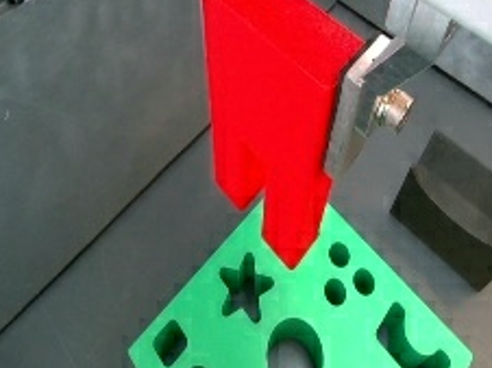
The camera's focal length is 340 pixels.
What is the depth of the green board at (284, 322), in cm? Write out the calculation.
True size ≈ 28.2 cm
Opposite edges: (151, 322), (443, 322)
Apparent size = 443 - 151 = 292 px
Distance = focal length * true size / apparent size = 340 * 28.2 / 292 = 32.8 cm
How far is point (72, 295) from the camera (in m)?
0.388
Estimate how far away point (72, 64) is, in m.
0.391
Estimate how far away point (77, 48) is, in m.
0.392
